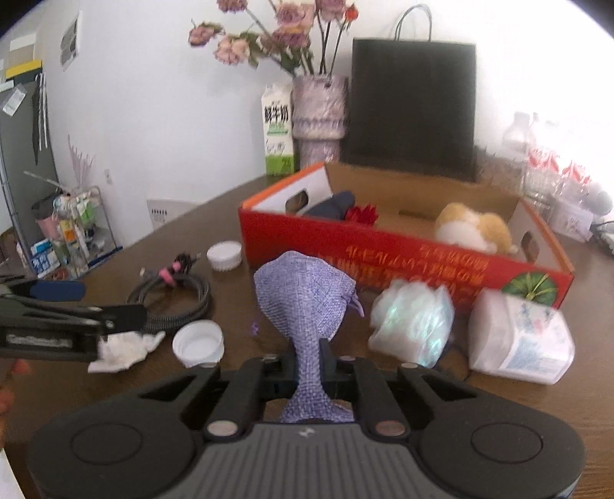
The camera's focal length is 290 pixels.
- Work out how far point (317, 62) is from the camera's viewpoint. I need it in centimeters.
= 48.9
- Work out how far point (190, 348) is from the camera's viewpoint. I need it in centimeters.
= 20.2
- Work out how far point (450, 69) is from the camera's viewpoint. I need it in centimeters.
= 37.3
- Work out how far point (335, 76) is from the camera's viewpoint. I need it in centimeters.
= 48.5
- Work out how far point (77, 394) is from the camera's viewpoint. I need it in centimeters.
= 17.0
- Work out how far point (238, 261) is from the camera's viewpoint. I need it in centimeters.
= 32.3
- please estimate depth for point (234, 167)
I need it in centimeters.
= 85.0
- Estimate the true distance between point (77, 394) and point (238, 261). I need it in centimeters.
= 22.7
